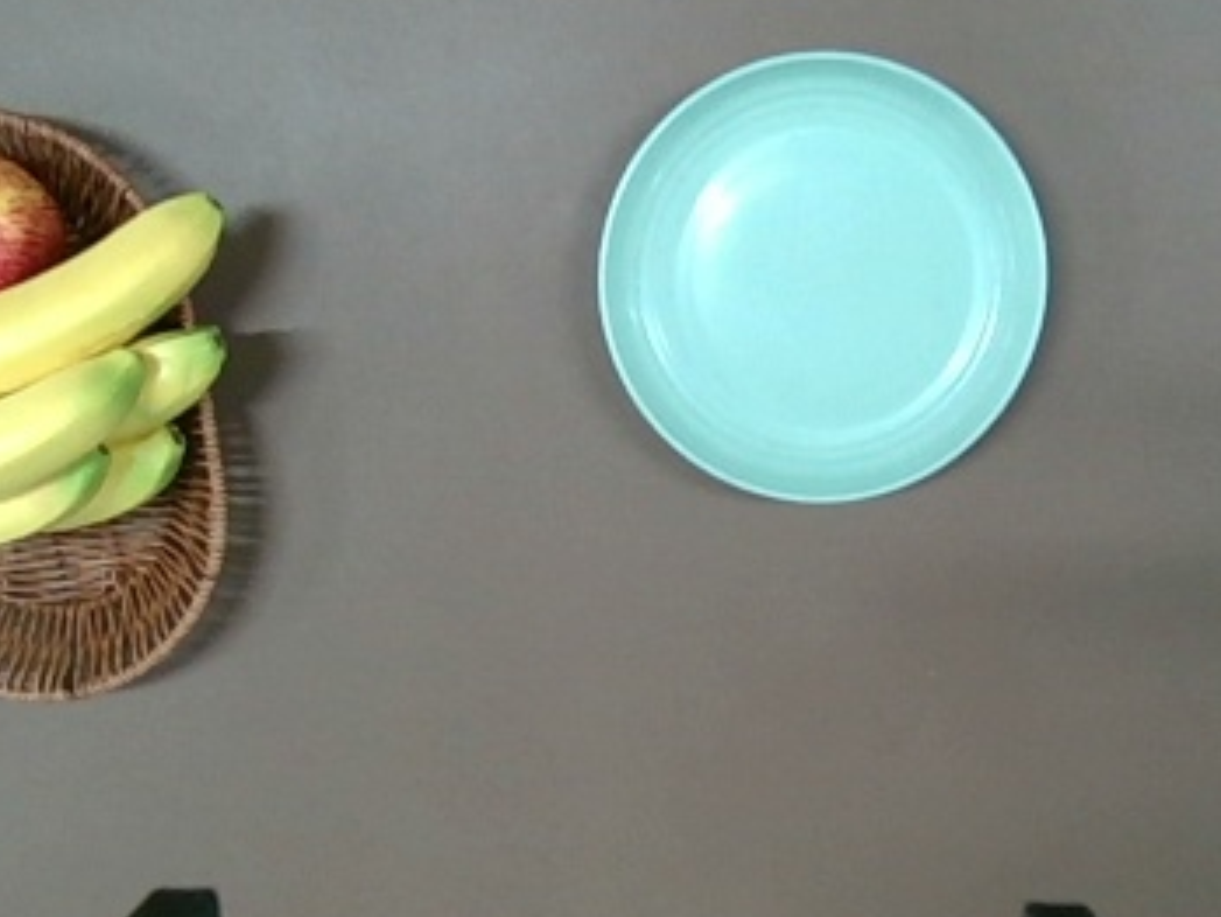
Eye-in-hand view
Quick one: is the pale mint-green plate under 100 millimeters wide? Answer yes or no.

no

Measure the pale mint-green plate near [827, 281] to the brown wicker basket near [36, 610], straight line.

421 millimeters

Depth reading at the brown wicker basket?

671 millimeters

